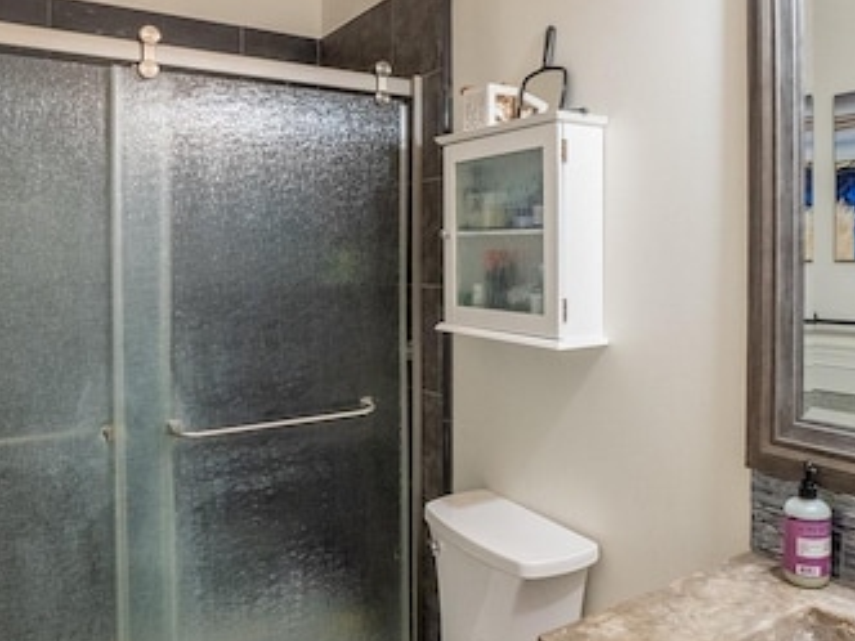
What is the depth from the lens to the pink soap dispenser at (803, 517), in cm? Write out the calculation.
Opposite edges: (810, 463), (806, 587)
Actual size across the line of sight ~ 17.0 cm
Size in the image = sqrt((810 - 806)**2 + (587 - 463)**2) = 124 px
Focal length ~ 760 px
Depth = focal length * actual size / size in the image = 760 * 17.0 / 124 = 104.2 cm
